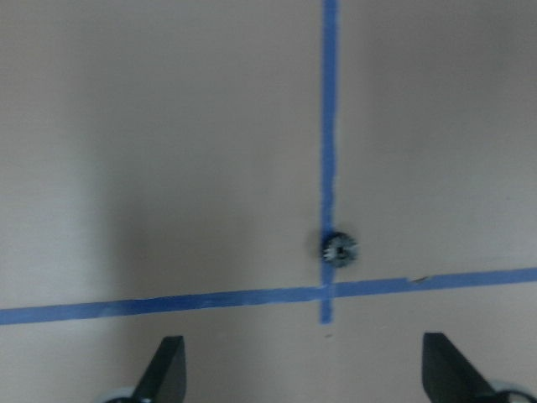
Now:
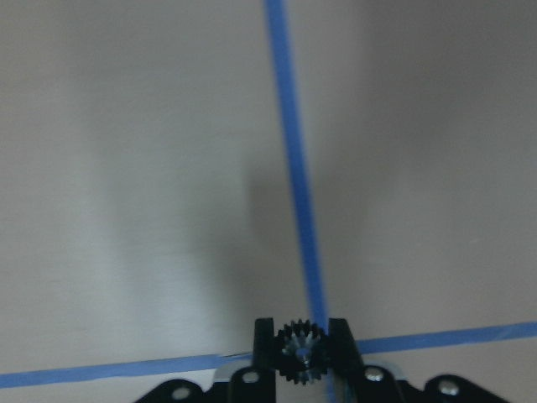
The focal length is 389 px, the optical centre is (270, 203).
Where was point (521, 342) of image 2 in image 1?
[115, 319]
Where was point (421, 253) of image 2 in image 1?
[5, 219]
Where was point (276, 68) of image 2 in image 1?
out of view
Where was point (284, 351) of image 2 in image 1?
moved
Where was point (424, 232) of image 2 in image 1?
[7, 199]
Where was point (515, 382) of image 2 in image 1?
[114, 361]
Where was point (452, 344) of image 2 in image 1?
[45, 317]
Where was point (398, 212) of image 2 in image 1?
out of view
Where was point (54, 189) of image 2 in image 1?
out of view
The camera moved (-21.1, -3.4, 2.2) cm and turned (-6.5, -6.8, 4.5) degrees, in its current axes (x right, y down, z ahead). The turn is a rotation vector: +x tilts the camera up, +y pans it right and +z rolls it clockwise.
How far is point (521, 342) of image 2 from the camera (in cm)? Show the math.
In image 1: (115, 319)
Lens distortion: small
Corrected for the turn = (115, 319) rotated by (6.5, 6.8, -4.5) degrees = (177, 278)
Shift in x = 177 − 521 = -344 px
Pixels from centre = 177 − 270 = -93 px
Depth = (focal length × move right − pixels from centre × move ahead) / shift = (389 × (-21.1) − (-93) × 2.2) / (-344) = (-8207.9 − (-204.6)) / (-344) = -8003.3 / (-344) = 23.3 cm
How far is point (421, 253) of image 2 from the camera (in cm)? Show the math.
In image 1: (5, 219)
Lens distortion: small
Corrected for the turn = (5, 219) rotated by (6.5, 6.8, -4.5) degrees = (68, 193)
Shift in x = 68 − 421 = -353 px
Pixels from centre = 68 − 270 = -202 px
Depth = (focal length × move right − pixels from centre × move ahead) / shift = (389 × (-21.1) − (-202) × 2.2) / (-353) = (-8207.9 − (-444.4)) / (-353) = -7763.5 / (-353) = 22.0 cm
